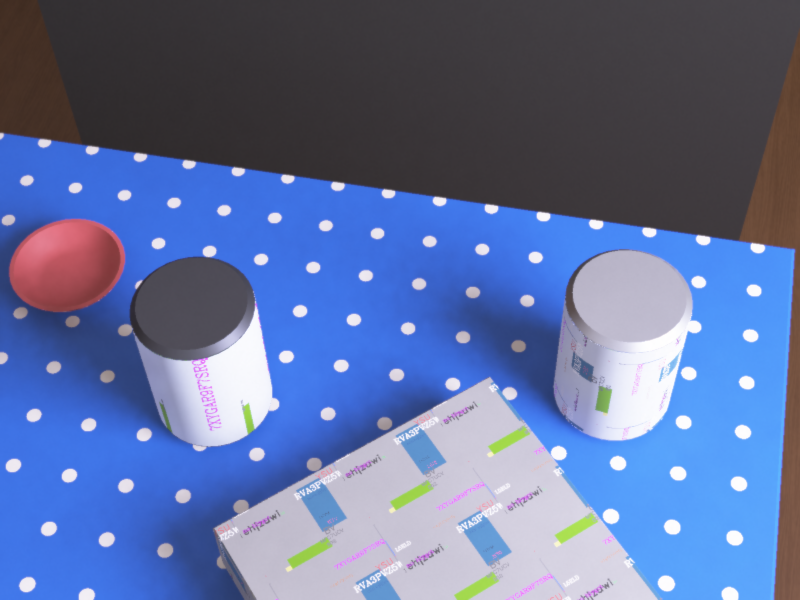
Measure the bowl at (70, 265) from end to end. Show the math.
True size: about 7.7 cm
Opposite edges: (10, 265), (123, 265)
Size in pixels = 123 - 10 = 113 px
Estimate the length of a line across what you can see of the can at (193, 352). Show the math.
True size: about 7.2 cm
Opposite edges: (143, 363), (262, 339)
Size in pixels = sqrt((262 - 143)^2 + (363 - 339)^2) = 121 px
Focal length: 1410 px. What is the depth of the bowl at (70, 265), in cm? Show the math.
Depth = focal length * true size / size in pixels = 1410 * 7.7 / 113 = 96.1 cm
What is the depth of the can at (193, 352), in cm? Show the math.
Depth = focal length * true size / size in pixels = 1410 * 7.2 / 121 = 83.9 cm
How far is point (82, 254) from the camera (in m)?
0.980
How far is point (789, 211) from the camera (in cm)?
215.0
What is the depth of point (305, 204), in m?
1.006
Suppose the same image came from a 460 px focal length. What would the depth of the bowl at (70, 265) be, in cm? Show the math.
Depth = focal length * true size / size in pixels = 460 * 7.7 / 113 = 31.3 cm
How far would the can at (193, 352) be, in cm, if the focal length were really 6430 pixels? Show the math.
Depth = focal length * true size / size in pixels = 6430 * 7.2 / 121 = 382.6 cm
